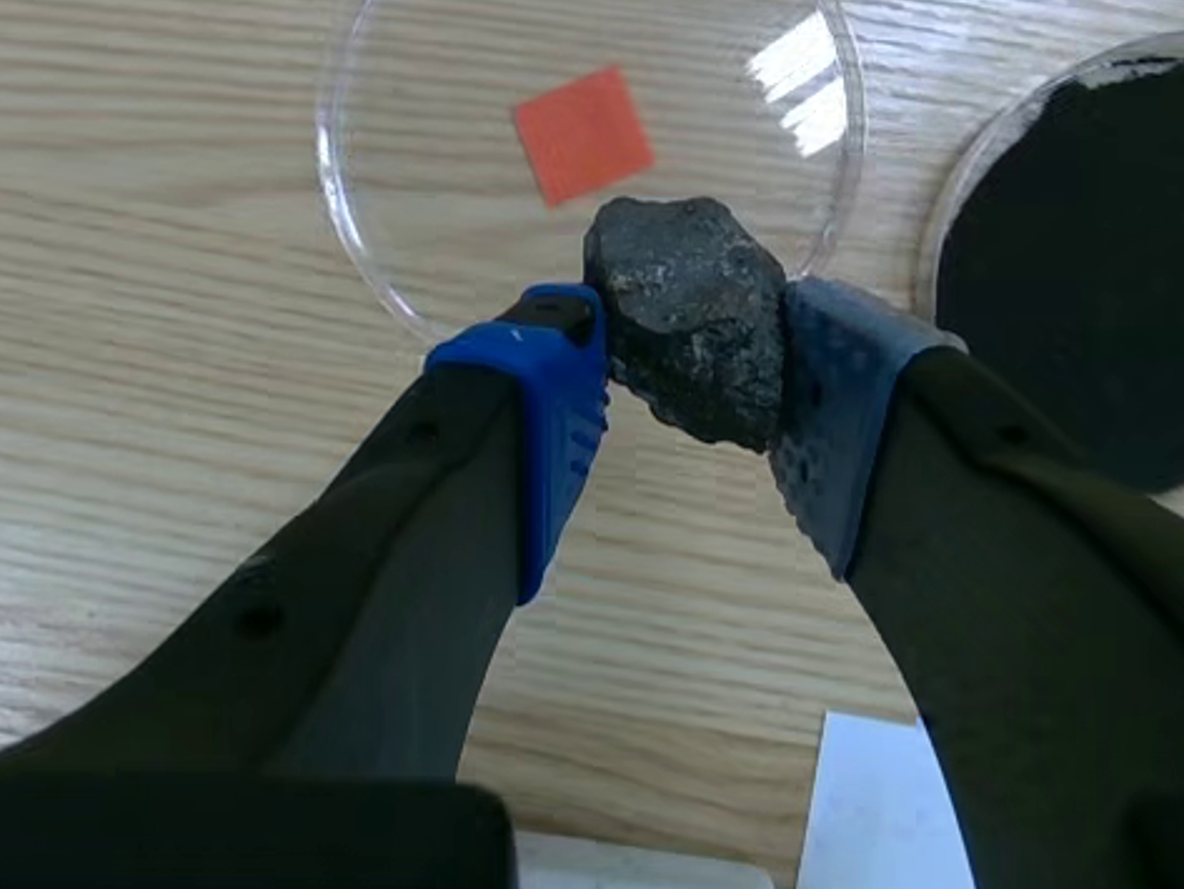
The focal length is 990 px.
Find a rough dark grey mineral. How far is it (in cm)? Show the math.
Position in the image: (687, 289)
Edges: (680, 427), (686, 202)
Apparent size = sqrt((686 - 680)^2 + (427 - 202)^2) = 225 px
Real size: about 3.4 cm
Distance from the camera = focal length * real size / apparent size = 990 * 3.4 / 225 = 15.0 cm
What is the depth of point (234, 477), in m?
0.180
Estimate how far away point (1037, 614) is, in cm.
9.1
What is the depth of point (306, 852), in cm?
4.8
